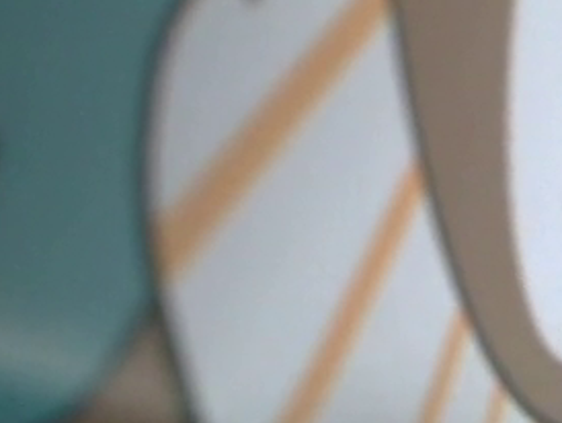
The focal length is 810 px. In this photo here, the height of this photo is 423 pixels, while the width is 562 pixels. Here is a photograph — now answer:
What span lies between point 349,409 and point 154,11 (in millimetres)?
26

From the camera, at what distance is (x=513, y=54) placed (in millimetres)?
56

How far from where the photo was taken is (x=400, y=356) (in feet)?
0.17

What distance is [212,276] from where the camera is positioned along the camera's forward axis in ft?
0.14

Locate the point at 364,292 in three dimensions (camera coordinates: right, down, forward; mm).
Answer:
(5, 5, 48)

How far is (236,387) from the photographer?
0.143 ft

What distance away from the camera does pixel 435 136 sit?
51 millimetres

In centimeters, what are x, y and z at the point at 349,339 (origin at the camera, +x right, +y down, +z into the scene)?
(0.4, 0.8, 4.8)

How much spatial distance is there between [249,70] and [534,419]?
36mm

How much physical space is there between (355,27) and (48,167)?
0.064ft

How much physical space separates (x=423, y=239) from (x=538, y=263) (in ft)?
0.04

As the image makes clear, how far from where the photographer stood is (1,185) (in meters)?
0.04

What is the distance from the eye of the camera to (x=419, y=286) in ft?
0.17

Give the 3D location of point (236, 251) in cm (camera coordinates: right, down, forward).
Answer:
(-0.2, 0.2, 4.3)

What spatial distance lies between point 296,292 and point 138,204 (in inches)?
0.43

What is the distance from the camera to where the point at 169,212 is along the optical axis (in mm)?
41

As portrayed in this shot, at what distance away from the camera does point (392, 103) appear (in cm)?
4.9
